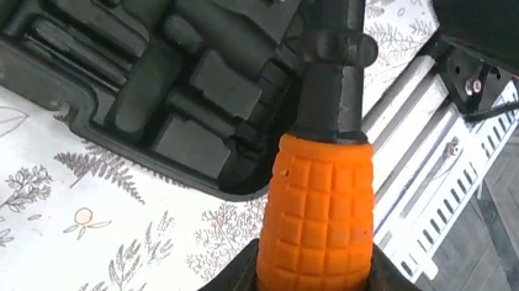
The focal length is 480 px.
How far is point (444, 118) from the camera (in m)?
0.393
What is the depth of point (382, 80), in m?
0.348
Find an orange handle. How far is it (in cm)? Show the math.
Location: (314, 247)
Endpoints: (258, 266), (367, 280)
Size in pixels = √((367 - 258)² + (280 - 266)²) = 110 px
Physical size ≈ 2.5 cm
Depth = focal length × physical size / size in pixels = 480 × 2.5 / 110 = 10.9 cm
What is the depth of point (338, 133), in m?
0.098
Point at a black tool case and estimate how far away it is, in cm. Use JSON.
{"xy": [110, 10], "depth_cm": 21.4}
